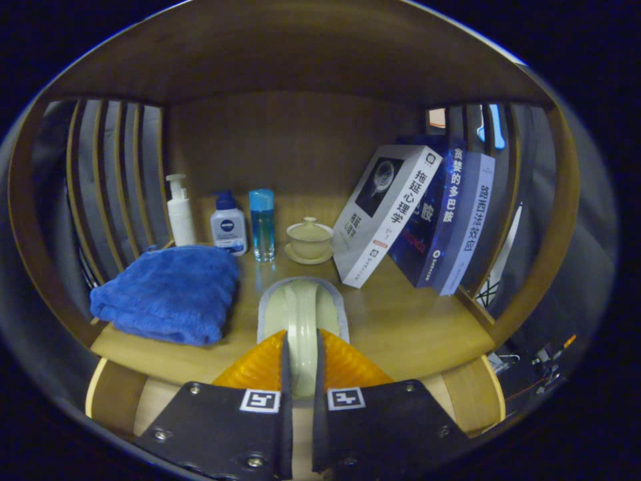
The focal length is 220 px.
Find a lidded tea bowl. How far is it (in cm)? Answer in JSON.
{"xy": [310, 238], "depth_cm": 35.3}
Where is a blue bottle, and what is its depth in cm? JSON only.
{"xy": [262, 224], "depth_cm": 36.4}
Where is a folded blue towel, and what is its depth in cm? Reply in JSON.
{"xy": [168, 291], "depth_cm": 21.0}
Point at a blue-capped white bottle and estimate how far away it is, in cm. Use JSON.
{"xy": [227, 227], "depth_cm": 37.6}
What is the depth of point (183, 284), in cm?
22.8
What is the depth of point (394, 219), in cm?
27.1
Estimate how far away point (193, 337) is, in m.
0.190
